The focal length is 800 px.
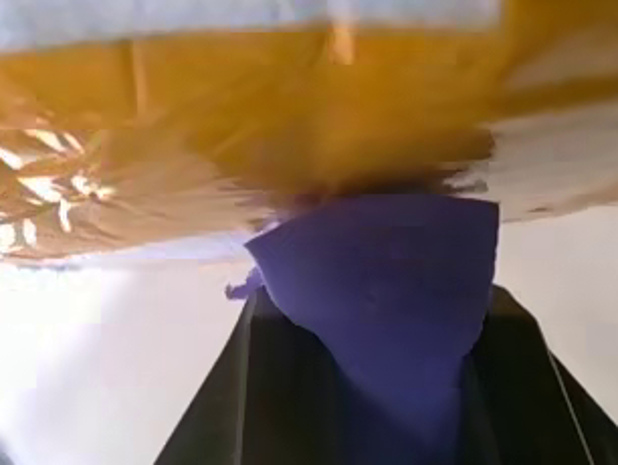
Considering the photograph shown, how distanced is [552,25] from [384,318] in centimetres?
2.6

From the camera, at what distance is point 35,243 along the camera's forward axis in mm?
80

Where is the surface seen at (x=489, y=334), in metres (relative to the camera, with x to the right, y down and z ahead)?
(0.016, 0.009, 0.071)

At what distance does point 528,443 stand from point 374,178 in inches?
0.96

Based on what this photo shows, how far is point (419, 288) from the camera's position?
2.59 inches

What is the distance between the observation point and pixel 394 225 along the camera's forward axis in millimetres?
65

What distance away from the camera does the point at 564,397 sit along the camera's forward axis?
0.067 m

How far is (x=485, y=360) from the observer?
0.224 feet

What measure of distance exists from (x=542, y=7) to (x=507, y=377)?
0.099 ft

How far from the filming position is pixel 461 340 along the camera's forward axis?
68 mm

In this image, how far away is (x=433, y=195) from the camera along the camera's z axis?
0.066 meters

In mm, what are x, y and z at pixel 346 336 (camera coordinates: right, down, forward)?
(3, 9, 67)

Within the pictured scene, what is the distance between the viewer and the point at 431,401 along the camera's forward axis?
0.070m

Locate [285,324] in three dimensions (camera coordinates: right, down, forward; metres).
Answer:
(-0.002, 0.008, 0.070)

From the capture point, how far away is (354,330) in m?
0.067
